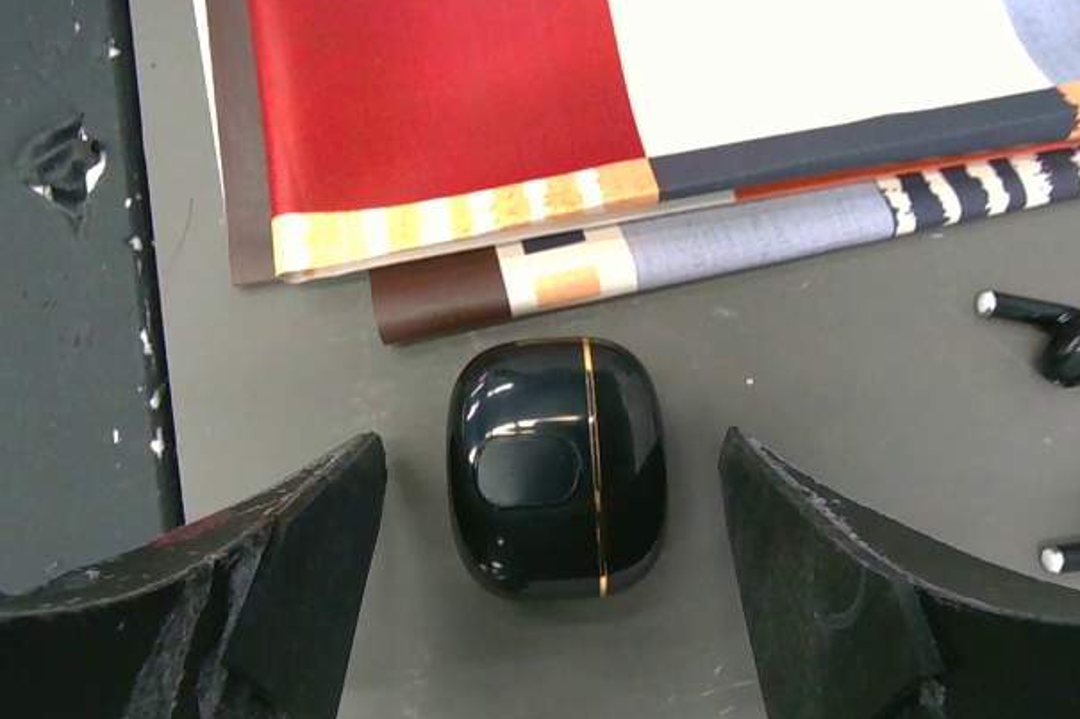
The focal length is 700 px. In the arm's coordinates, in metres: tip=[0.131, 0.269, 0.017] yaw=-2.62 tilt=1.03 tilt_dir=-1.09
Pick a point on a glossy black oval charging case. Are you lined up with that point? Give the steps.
Glossy black oval charging case: at (557, 466)
Spot straight below the gripper: (553, 455)
Error right in the image ~ 0.000 m
Error up in the image ~ -0.002 m
Image right, in the arm's axes = (cos(yaw), sin(yaw)) = (cos(-2.62), sin(-2.62)) = (-0.867, -0.498)
Image up, in the arm's axes = (-sin(yaw), cos(yaw)) = (0.498, -0.867)
Move = error right * image right + error up * image up = 0.000 * (-0.867, -0.498) + (-0.002) * (0.498, -0.867) = (-0.001, 0.002) m
Goal = tip + move = (0.131, 0.269) + (-0.001, 0.002) = (0.130, 0.271) m
Length of the move = sqrt((-0.001)**2 + 0.002**2) = 0.002 m
Lined up (within 0.02 m)? 0.002 < 0.02, so yes
